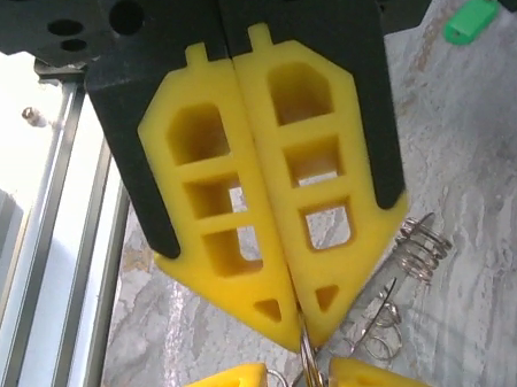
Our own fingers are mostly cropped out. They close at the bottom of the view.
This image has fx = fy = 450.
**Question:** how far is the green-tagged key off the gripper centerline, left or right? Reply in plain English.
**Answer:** With respect to the gripper tips, the lateral displacement of the green-tagged key is 0.128 metres to the right.

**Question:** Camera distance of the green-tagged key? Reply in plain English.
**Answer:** The green-tagged key appears at a camera distance of 0.310 metres.

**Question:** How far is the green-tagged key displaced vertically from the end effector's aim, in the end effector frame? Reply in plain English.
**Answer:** In the wrist view, the vertical jog that puts the tool tip in line with the green-tagged key is 0.065 metres up.

